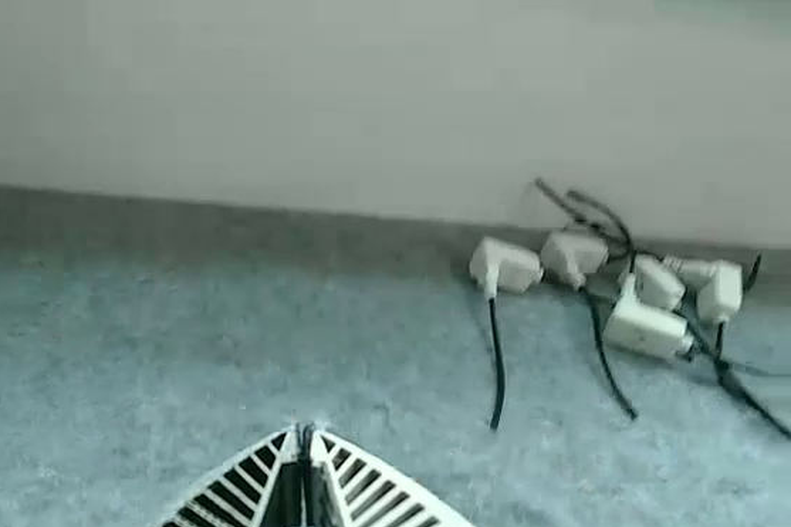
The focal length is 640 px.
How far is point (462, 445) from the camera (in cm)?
36.6
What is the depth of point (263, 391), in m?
0.373
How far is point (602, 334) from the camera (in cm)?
45.9
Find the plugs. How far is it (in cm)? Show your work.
Position in the image: (645, 328)
Endpoints: (614, 306), (691, 342)
Apparent size = sqrt((691 - 614)**2 + (342 - 306)**2) = 85 px
Real size ~ 5.9 cm
Depth = focal length * real size / apparent size = 640 * 5.9 / 85 = 44.4 cm
